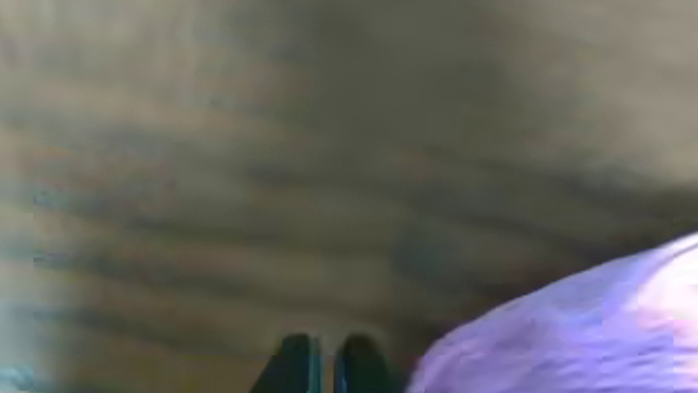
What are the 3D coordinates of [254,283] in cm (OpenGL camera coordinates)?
(-1.6, -1.5, -12.6)

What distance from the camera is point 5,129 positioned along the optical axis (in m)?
0.12

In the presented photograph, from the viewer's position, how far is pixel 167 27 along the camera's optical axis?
128 mm

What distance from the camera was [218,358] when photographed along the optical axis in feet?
0.41

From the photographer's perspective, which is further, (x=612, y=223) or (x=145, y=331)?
(x=612, y=223)

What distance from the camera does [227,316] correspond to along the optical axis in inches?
4.91

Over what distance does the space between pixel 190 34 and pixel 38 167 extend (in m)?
0.04

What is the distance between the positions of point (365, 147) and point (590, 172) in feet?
0.15

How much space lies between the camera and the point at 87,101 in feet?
0.40

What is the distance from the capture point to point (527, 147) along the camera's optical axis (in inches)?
5.59

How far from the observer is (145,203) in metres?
0.12

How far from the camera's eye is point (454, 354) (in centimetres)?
13.1

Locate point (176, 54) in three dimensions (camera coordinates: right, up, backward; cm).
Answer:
(-3.1, 2.6, -12.8)

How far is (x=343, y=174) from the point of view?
0.13 metres

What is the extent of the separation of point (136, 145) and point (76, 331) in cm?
3.2

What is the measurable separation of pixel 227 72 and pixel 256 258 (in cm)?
3.4

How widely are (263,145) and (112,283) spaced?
35 mm

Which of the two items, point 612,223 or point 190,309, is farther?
point 612,223

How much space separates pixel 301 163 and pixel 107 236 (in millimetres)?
36

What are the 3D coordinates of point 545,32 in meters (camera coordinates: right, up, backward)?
(0.040, 0.034, -0.146)
